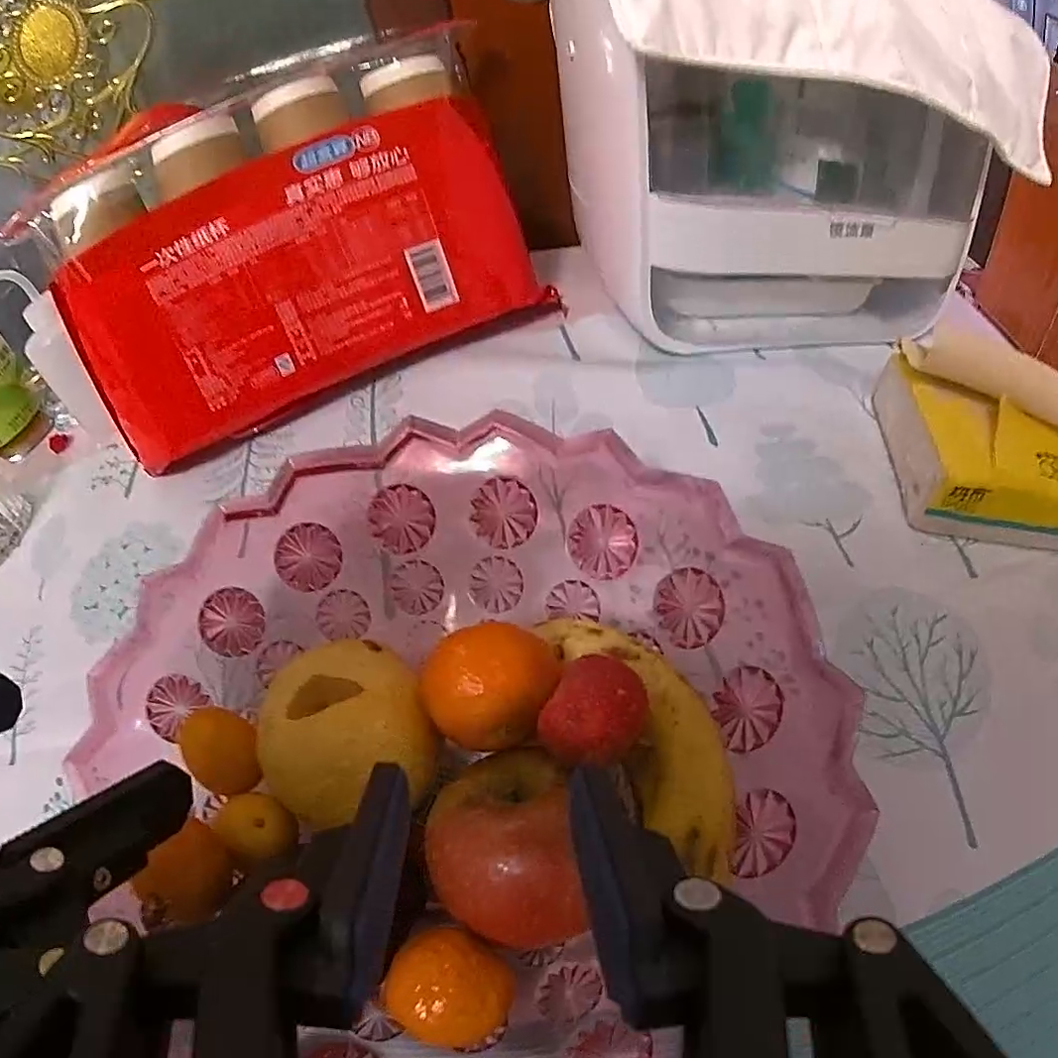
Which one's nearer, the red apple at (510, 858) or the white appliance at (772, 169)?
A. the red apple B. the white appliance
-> A
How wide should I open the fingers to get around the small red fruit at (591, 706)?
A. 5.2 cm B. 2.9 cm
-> B
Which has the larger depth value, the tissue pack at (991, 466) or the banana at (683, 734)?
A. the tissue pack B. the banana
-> A
